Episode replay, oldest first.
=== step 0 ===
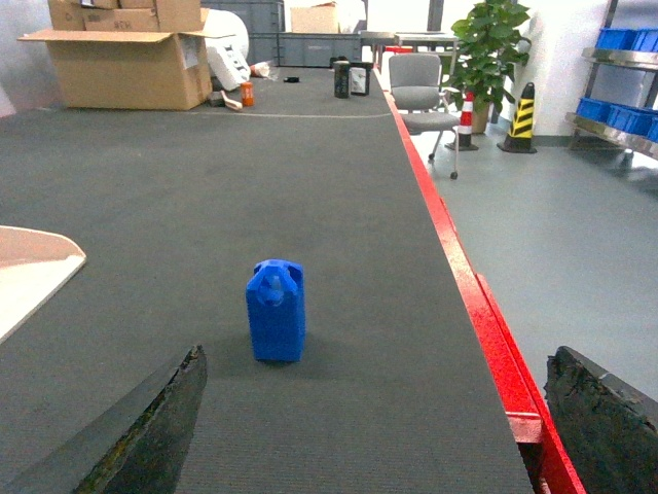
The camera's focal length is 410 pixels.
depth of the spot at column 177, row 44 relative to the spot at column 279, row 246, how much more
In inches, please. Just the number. 30.2
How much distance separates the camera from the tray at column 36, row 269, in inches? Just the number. 21.3
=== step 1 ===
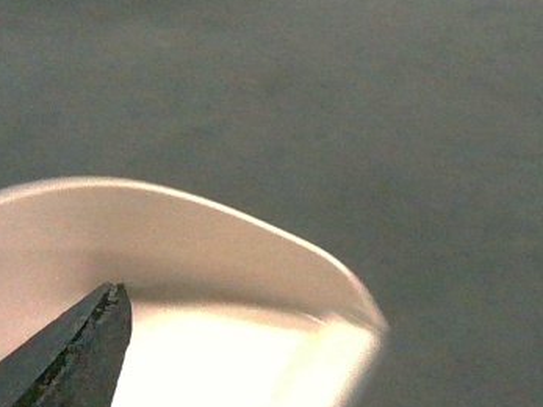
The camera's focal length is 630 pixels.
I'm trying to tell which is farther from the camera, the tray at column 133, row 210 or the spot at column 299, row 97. spot at column 299, row 97
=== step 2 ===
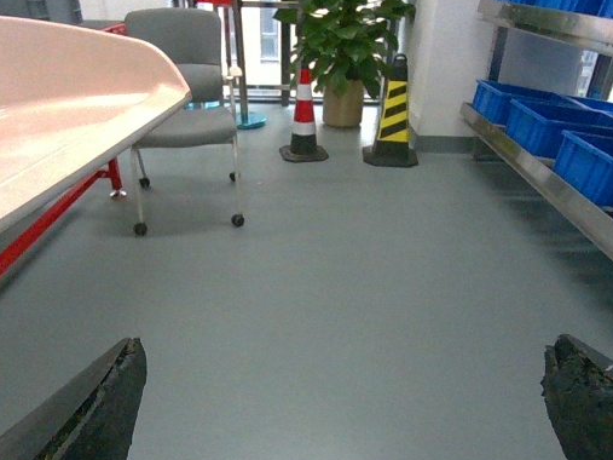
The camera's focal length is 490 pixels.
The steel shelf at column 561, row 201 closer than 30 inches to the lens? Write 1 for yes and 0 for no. 0
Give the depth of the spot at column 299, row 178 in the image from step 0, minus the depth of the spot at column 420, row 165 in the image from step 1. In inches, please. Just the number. 6.5
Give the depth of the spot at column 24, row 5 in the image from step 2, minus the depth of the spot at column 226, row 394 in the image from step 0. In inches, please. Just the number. 66.9
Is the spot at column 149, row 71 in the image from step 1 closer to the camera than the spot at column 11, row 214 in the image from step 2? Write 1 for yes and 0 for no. 0
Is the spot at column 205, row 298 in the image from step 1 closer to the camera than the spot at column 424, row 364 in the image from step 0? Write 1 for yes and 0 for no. 1
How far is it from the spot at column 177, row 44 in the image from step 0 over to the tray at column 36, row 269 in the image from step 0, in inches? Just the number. 44.2
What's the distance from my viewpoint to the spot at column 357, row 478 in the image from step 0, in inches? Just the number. 11.7
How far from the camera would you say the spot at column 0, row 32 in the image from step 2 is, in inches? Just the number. 11.4
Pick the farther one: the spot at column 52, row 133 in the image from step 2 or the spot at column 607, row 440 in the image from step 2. spot at column 52, row 133 in the image from step 2
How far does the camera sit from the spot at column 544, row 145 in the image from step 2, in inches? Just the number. 85.6
